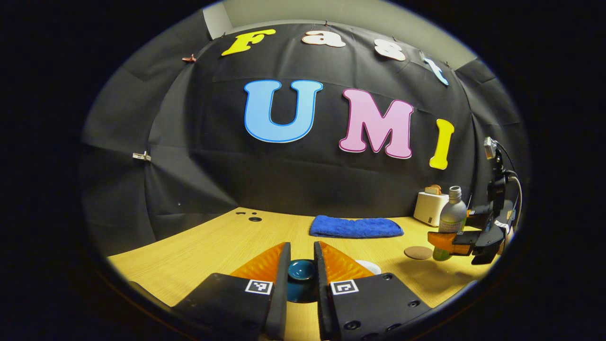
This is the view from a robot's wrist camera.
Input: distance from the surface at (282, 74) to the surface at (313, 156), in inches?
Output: That's roughly 18.2 in.
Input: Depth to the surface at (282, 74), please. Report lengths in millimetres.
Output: 561 mm or so.
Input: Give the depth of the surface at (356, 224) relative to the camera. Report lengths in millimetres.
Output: It's roughly 573 mm from the lens.
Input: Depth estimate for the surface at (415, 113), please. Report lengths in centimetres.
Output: 59.1 cm, roughly.
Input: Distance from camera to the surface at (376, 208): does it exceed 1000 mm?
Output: Nope.
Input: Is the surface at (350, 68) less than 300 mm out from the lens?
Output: Nope.
